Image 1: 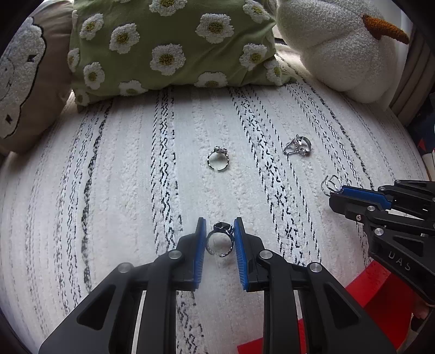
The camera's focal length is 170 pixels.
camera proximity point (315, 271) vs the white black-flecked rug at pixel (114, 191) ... point (315, 271)
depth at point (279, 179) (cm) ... 16.1
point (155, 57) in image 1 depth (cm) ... 15.9
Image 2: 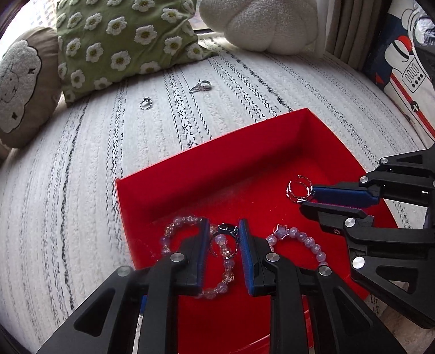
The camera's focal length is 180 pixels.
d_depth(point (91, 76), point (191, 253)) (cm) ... 18.2
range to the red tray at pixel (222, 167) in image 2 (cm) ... 17.2
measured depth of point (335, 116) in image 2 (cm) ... 23.9
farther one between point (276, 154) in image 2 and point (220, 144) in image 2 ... point (276, 154) in image 2
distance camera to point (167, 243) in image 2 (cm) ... 14.7
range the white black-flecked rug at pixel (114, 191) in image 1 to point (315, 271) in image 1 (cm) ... 18.2
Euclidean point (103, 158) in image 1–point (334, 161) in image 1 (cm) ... 28.8
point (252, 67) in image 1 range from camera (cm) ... 19.3
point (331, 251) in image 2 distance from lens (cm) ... 13.7
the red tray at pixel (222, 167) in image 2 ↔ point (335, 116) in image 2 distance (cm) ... 22.9
